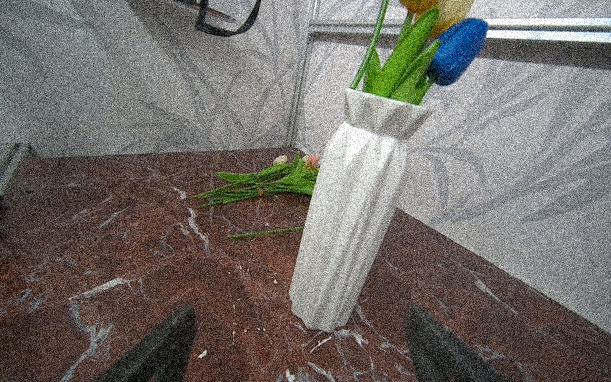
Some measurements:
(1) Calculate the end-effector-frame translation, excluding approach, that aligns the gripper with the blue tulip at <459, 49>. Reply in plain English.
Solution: Aiming the tool tip at the blue tulip at <459, 49> without moving forward requires 118 millimeters right and 104 millimeters up.
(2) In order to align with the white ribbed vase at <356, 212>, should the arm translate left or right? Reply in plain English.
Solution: Horizontally, the white ribbed vase at <356, 212> is offset from the gripper to the right.
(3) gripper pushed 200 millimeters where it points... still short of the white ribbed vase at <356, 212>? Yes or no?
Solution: No.
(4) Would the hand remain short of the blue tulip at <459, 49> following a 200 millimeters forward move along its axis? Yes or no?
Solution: No.
